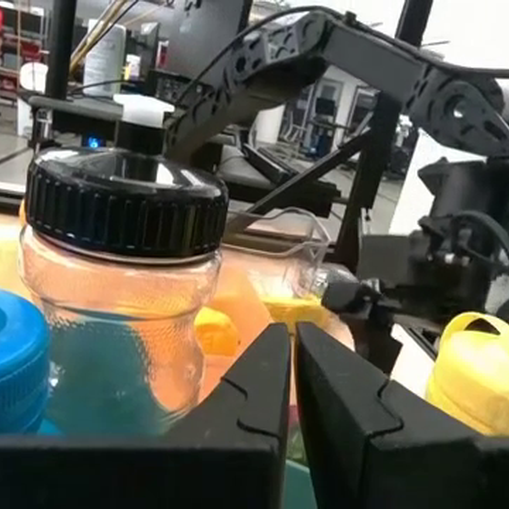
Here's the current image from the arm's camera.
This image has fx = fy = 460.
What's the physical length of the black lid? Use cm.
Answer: That's around 6.2 centimetres.
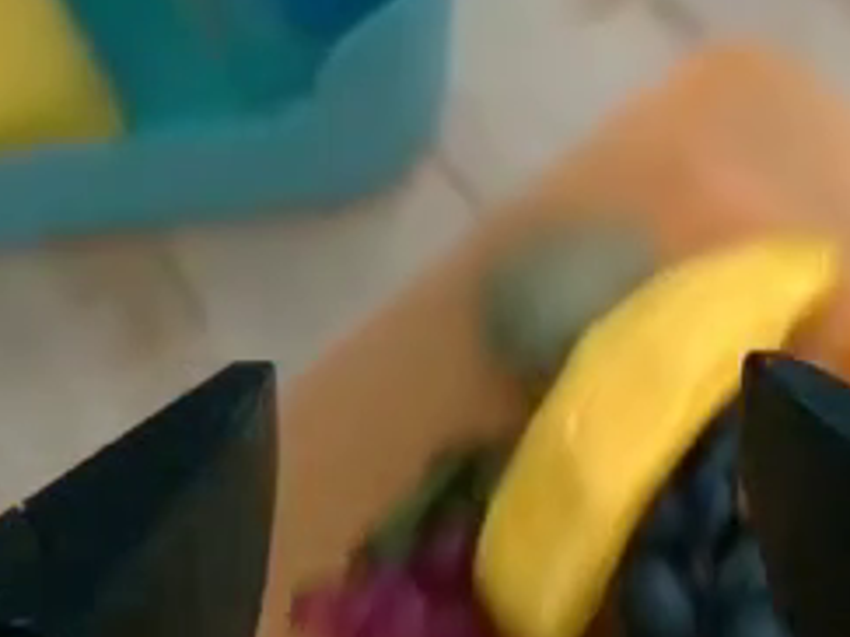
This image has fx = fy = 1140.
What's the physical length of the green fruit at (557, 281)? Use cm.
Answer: That's around 5.3 centimetres.
